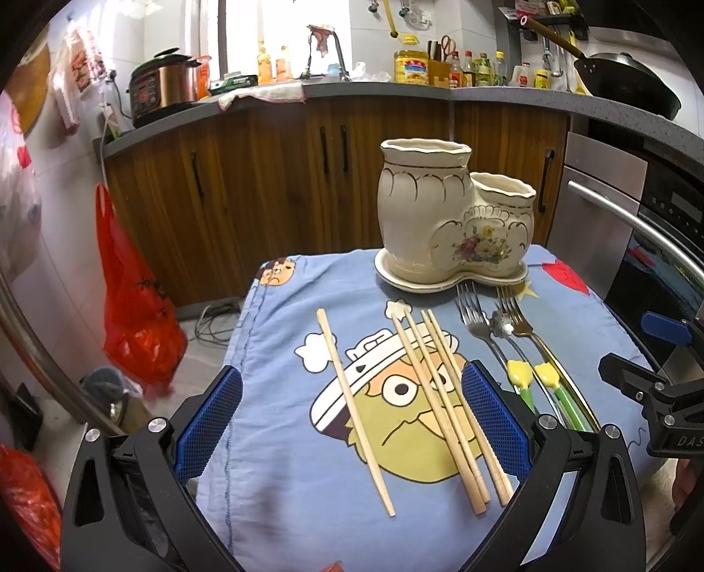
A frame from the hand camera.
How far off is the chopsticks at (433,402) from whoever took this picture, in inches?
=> 7.0 inches
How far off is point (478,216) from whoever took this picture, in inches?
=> 8.9 inches
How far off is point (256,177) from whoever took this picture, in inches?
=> 29.1 inches
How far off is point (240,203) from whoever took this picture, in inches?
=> 30.5 inches
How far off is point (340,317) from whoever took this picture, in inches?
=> 10.3 inches
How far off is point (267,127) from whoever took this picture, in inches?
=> 25.9 inches
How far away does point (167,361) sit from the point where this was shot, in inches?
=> 29.3 inches
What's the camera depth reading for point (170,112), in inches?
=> 23.8 inches
